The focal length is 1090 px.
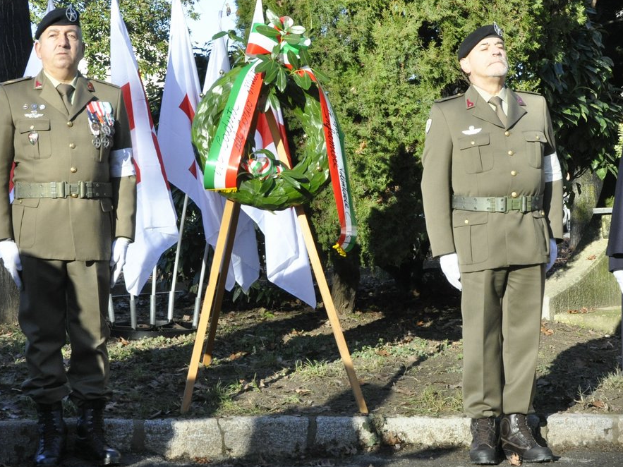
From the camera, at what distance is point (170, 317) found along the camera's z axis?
351 inches

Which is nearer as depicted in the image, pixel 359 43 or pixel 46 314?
pixel 46 314

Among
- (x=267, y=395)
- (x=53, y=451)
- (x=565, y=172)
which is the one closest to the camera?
(x=53, y=451)

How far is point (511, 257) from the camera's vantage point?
567 centimetres

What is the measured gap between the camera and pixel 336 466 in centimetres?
558

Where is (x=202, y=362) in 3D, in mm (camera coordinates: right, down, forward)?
(-711, 842, 7068)

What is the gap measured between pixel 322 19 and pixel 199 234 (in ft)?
8.82

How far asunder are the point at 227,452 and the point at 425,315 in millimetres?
3978

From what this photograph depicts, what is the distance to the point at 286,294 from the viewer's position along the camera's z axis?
9962 mm

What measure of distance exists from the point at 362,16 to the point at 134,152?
187 centimetres

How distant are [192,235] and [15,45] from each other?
7.89 feet

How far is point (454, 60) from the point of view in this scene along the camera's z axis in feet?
25.1

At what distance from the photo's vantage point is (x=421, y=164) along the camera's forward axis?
7.85 m

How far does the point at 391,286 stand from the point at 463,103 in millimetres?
5628

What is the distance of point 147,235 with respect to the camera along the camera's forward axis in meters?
7.77

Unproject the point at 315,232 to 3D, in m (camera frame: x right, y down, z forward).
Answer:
(0.03, -0.01, 8.37)

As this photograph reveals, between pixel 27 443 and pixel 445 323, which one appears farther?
pixel 445 323

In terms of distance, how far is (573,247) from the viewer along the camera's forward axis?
9.90m

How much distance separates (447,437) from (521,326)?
76cm

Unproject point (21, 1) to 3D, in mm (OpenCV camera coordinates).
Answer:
(-2288, -1831, 8514)

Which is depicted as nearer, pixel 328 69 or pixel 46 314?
pixel 46 314

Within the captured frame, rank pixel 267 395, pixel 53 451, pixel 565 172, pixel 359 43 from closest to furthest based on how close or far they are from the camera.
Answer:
pixel 53 451 < pixel 267 395 < pixel 359 43 < pixel 565 172

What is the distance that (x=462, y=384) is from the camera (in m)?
5.88
